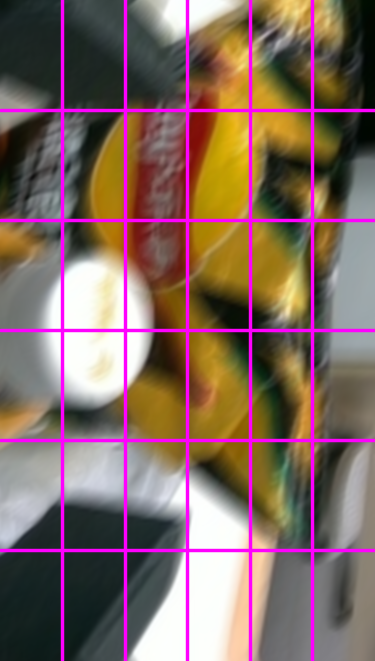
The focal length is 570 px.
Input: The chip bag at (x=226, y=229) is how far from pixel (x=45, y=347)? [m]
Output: Around 0.060 meters
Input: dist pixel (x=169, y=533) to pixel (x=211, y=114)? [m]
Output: Around 0.109 meters
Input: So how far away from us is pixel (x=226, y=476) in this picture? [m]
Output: Around 0.142 meters
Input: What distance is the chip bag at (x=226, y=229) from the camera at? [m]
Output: Around 0.144 meters
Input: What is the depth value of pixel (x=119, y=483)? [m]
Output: Around 0.349 meters
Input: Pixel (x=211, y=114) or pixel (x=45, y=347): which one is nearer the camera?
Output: Pixel (x=45, y=347)
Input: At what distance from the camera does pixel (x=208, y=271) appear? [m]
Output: Around 0.144 meters
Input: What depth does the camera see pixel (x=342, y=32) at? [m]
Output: Around 0.161 meters
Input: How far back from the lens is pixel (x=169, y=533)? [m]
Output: Around 0.096 meters
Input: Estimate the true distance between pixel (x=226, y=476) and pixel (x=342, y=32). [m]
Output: Around 0.130 meters
